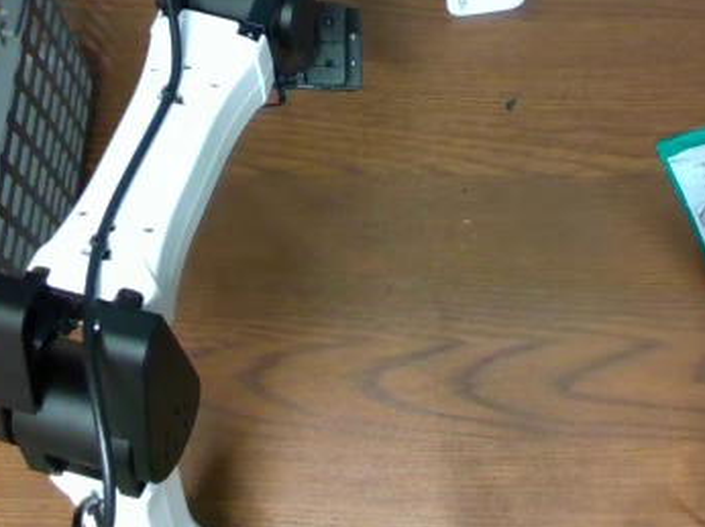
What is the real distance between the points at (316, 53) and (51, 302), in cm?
32.7
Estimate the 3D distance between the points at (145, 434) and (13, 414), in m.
0.08
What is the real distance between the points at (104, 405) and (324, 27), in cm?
37.0
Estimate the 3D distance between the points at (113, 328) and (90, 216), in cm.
6.5
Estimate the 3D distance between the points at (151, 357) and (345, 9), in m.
0.37
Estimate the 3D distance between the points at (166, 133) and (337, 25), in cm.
26.6
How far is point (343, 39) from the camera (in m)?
0.72
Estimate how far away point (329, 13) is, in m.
0.72
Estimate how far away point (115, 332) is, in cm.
43.4
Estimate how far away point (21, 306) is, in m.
0.44
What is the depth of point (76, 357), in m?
0.49
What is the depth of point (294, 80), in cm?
72.4
